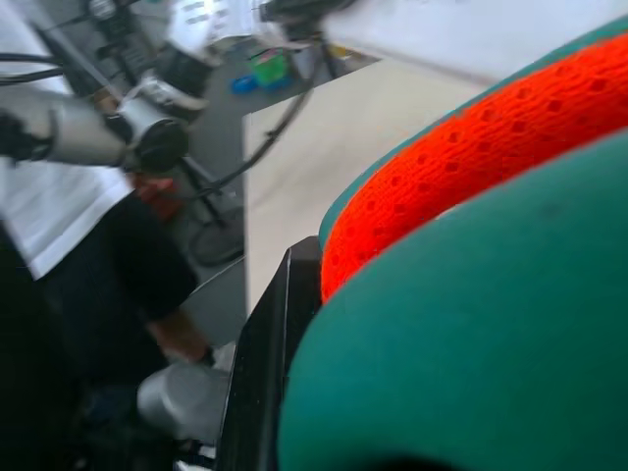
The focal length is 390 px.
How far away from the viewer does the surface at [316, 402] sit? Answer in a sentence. From the lens, the surface at [316, 402] is about 5.5 centimetres away.
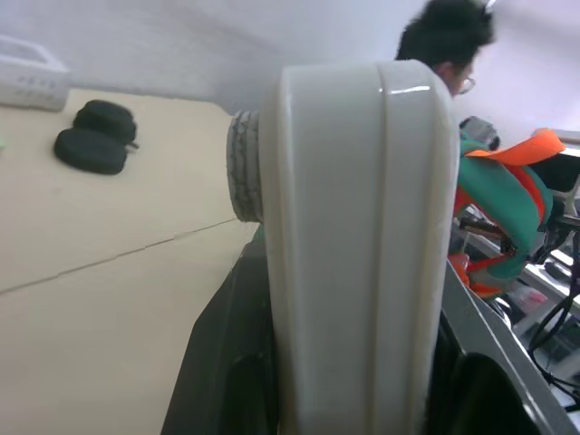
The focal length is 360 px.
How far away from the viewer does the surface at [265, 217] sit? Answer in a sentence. From the lens, the surface at [265, 217] is about 6.0 centimetres away.
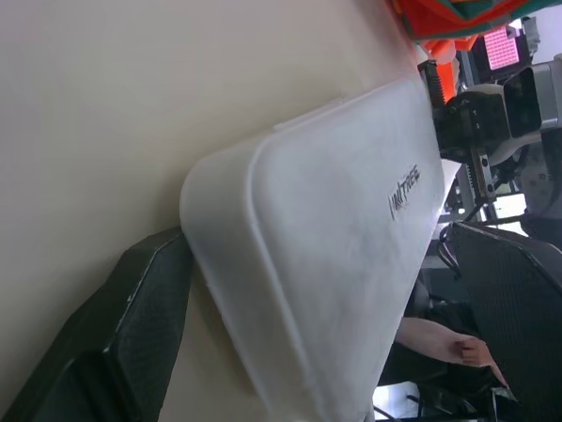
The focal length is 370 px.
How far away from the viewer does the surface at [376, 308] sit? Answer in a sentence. From the lens, the surface at [376, 308] is about 10.6 centimetres away.
